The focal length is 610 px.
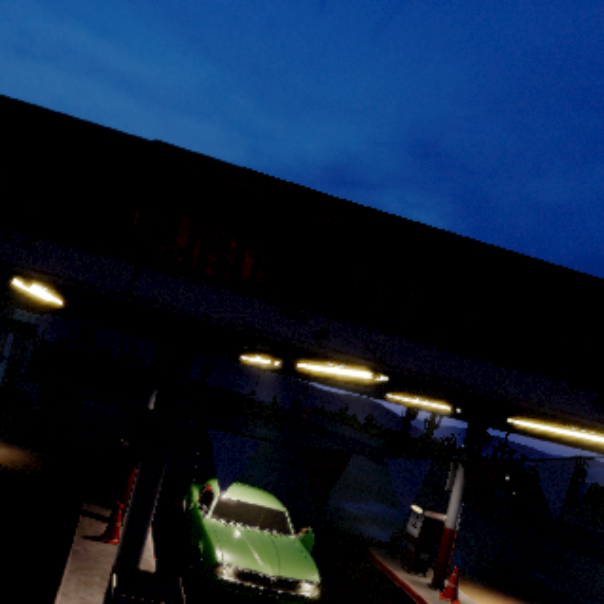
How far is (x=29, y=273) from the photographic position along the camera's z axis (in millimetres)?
2828

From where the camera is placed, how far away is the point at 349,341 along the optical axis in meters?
3.27

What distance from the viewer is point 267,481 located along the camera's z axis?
2295 centimetres

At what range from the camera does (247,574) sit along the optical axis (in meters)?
9.45

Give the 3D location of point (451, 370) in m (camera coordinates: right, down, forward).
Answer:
(0.79, 0.38, 3.43)

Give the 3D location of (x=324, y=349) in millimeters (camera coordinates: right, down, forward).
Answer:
(104, 259, 3231)

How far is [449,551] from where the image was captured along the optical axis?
13.8 m

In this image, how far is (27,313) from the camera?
21963 millimetres

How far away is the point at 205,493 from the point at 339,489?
1464cm

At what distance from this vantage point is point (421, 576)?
47.3ft

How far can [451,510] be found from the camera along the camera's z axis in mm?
13928

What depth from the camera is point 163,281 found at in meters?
3.01

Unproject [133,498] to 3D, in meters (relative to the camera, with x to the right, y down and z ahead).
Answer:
(-1.72, 2.01, 5.89)
